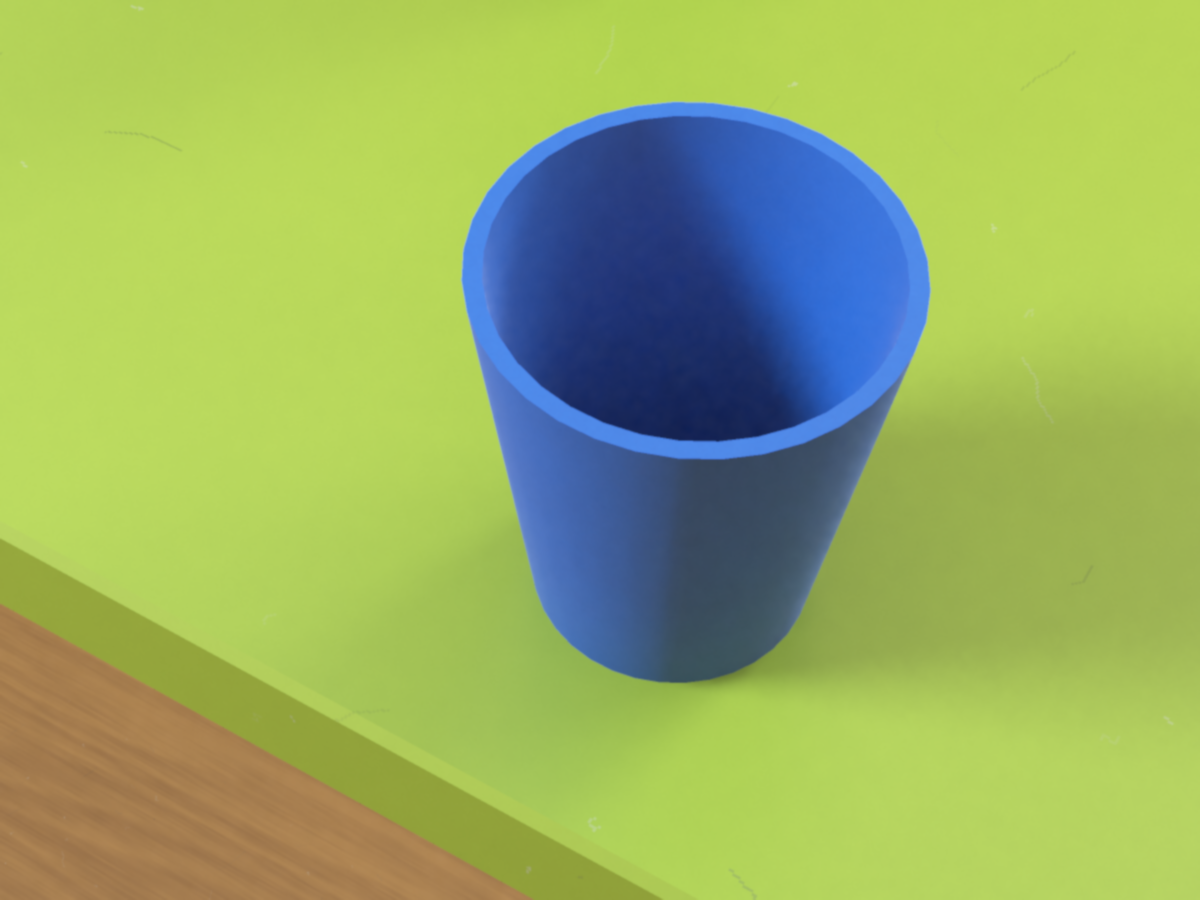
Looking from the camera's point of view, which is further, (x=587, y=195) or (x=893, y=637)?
(x=893, y=637)

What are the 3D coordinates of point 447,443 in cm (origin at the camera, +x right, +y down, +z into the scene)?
(-2.7, -0.1, 42.4)

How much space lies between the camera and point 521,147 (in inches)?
18.40

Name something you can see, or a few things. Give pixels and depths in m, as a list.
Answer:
- cup (688, 338): 0.399 m

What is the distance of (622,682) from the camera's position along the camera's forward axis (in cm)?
39.5

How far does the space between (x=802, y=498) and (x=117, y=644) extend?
0.456 feet

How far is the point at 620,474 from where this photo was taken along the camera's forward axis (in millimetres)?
335

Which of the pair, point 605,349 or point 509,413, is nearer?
point 509,413

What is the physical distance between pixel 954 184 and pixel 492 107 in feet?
0.306

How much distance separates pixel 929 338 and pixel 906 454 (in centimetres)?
2.8

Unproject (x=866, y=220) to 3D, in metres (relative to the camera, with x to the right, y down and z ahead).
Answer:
(0.041, -0.035, 0.360)

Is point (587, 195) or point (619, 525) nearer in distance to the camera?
point (619, 525)

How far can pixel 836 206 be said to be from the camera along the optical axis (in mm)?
365

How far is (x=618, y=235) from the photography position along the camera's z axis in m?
0.380

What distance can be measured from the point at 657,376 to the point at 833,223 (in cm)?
5.1

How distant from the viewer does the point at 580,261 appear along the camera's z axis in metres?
0.379

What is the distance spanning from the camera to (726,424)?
1.349 ft

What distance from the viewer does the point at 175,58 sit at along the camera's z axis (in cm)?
48.0
